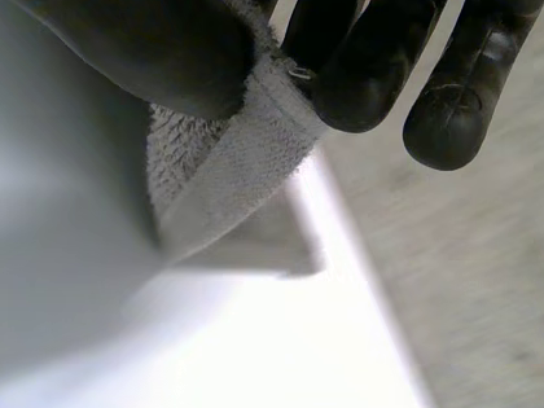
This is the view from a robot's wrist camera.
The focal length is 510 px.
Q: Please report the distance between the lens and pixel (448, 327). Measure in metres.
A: 0.51
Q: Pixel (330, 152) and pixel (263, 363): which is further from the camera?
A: pixel (330, 152)
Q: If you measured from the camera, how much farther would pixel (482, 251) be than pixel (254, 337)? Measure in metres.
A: 0.15
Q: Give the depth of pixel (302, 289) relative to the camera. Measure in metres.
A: 0.41
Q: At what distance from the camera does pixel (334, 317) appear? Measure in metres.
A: 0.44
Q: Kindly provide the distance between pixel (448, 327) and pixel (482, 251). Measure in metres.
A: 0.08
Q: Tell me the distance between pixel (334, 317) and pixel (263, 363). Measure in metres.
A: 0.12
